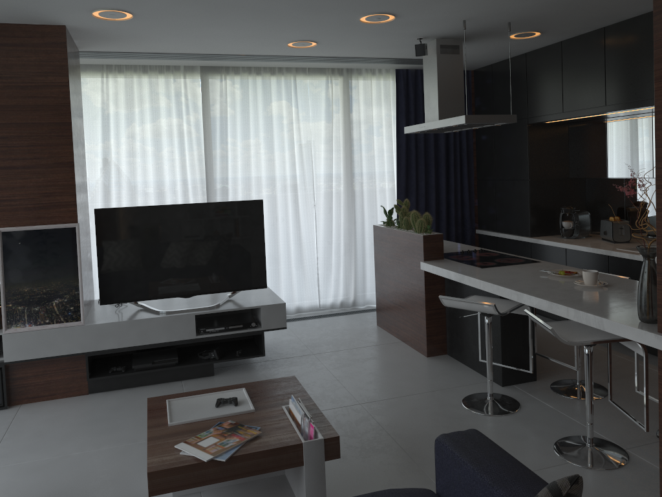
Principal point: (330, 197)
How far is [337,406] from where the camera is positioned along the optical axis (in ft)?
11.9

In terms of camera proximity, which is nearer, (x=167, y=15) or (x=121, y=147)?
(x=167, y=15)

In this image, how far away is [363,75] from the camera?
6.14 meters

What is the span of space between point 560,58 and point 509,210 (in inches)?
63.6

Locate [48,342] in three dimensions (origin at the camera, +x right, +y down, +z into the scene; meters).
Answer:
(-1.91, 0.98, 3.86)

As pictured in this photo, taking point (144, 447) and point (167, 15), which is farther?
point (167, 15)

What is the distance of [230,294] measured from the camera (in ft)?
15.0

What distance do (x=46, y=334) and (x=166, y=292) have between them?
84cm

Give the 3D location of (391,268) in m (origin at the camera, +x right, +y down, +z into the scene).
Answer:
(0.54, 0.63, 5.06)

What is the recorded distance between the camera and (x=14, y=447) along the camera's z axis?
3.25m

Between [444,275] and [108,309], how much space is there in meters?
2.55

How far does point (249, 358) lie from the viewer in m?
4.63

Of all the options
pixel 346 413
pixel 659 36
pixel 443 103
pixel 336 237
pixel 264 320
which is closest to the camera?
pixel 659 36

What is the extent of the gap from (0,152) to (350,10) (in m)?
2.50

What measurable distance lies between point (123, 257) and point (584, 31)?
4.07m

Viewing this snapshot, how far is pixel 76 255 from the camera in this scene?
393cm

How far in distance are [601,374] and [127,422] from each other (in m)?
3.18

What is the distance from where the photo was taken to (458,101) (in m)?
4.81

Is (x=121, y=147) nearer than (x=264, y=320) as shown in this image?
No

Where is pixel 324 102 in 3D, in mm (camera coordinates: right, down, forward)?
(-65, -1000, 6019)

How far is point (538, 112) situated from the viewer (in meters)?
5.38

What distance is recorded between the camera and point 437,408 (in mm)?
3531

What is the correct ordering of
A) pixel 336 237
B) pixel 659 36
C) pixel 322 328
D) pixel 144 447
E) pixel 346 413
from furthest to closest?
pixel 336 237, pixel 322 328, pixel 346 413, pixel 144 447, pixel 659 36
